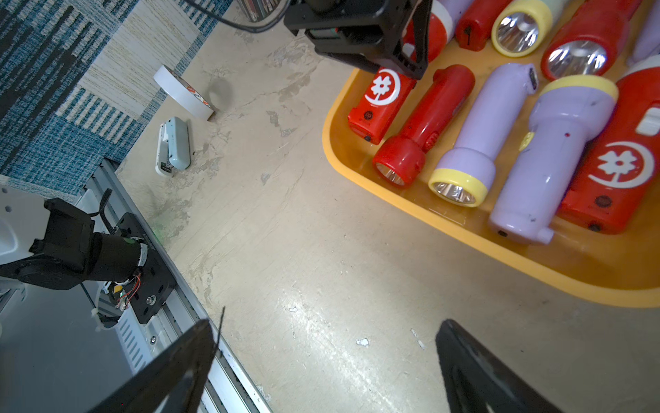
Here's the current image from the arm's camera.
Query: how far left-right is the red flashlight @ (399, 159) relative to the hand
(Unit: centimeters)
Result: Close to 6.9cm right.
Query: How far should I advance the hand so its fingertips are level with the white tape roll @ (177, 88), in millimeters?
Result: Around 354mm forward.
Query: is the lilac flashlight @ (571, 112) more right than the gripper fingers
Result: Yep
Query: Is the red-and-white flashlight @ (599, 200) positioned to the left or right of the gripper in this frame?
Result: For the red-and-white flashlight @ (599, 200), it's right.
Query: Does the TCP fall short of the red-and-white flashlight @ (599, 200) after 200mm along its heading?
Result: Nope
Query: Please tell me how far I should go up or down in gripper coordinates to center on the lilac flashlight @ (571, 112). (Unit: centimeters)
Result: Move the gripper 6.8cm up.
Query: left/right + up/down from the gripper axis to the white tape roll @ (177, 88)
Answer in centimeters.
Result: Move the gripper 24.7cm left and 7.8cm up.
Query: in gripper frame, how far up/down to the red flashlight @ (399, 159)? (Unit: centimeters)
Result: You'd move 2.4cm up.
